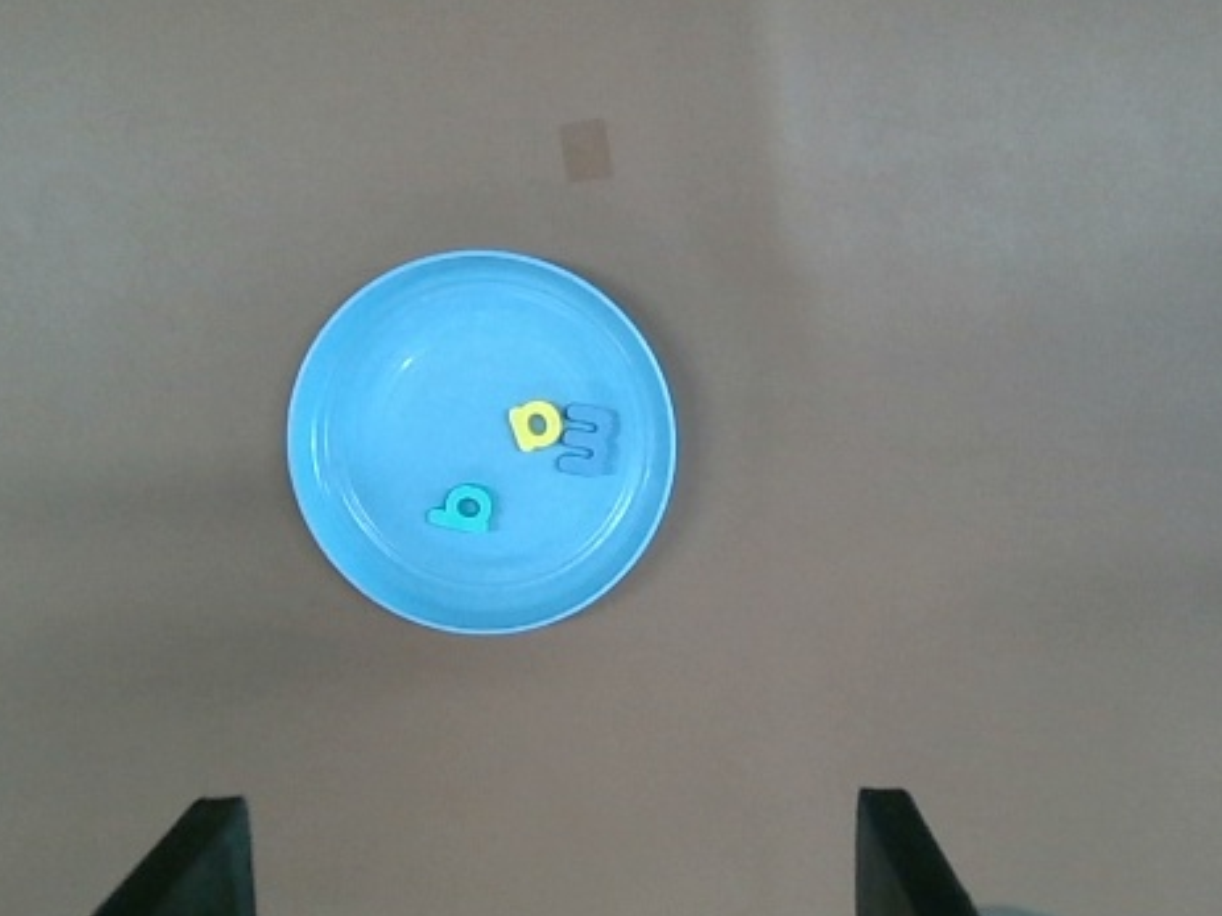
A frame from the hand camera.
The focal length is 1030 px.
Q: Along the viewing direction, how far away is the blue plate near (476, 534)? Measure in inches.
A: 21.6 inches
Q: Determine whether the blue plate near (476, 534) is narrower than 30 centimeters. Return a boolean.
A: true
